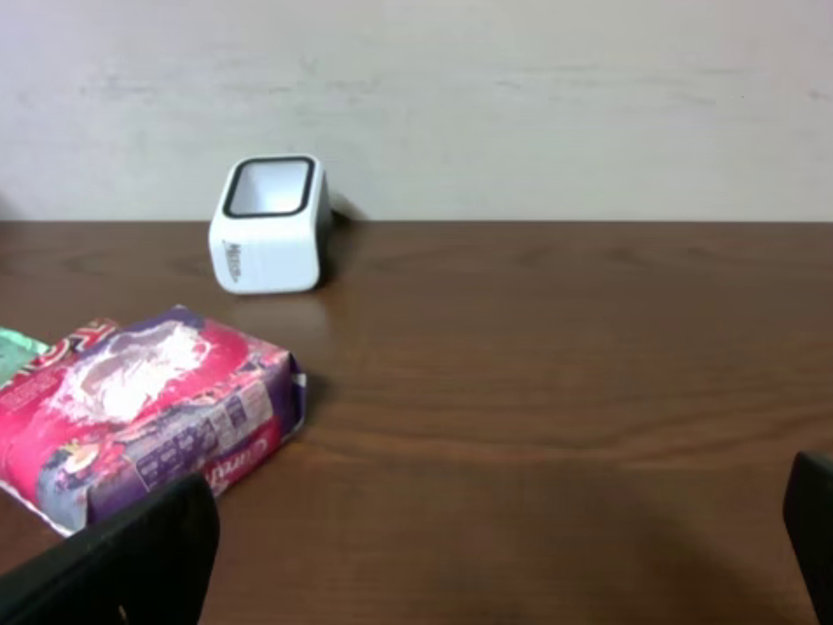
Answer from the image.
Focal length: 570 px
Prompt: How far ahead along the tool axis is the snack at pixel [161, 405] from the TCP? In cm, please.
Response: 16.1 centimeters more.

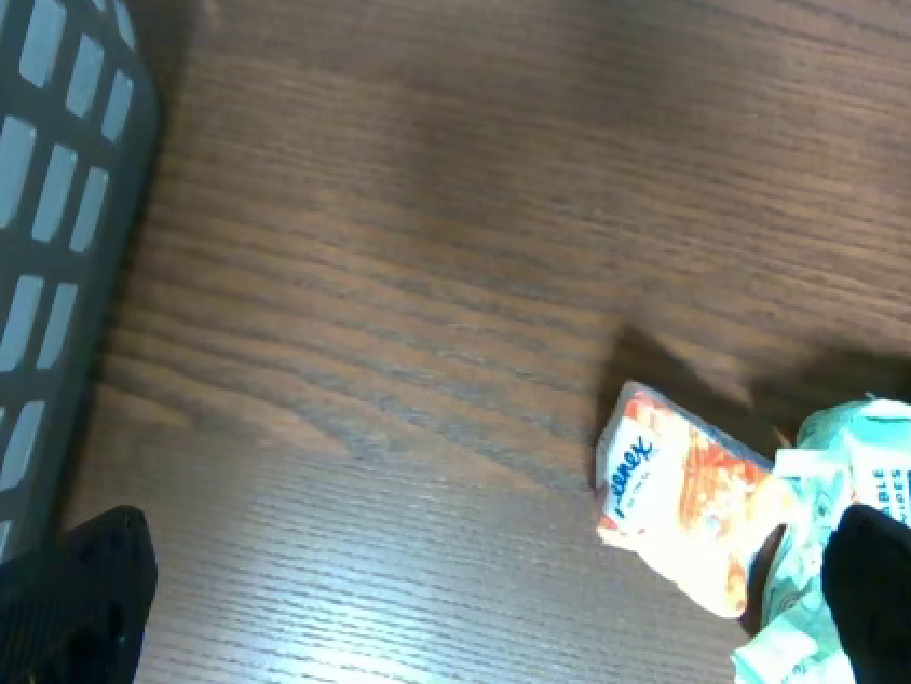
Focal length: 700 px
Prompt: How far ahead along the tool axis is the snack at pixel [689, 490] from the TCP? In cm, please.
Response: 9.7 centimeters more.

